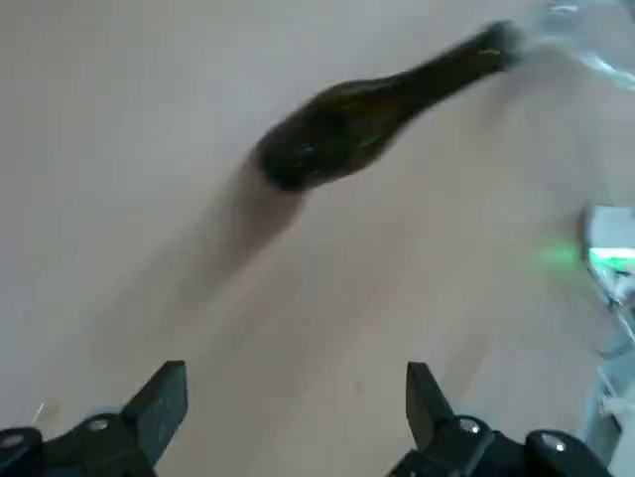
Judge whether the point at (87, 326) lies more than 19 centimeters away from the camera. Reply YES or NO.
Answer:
YES
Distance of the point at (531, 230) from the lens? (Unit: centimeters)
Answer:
75.6 centimeters
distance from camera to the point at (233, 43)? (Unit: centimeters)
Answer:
45.6 centimeters
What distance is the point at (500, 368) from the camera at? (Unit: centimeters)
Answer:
67.7 centimeters
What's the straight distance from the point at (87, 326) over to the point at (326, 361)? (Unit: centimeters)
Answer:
27.4 centimeters
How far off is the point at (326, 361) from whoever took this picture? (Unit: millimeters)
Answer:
493 millimeters
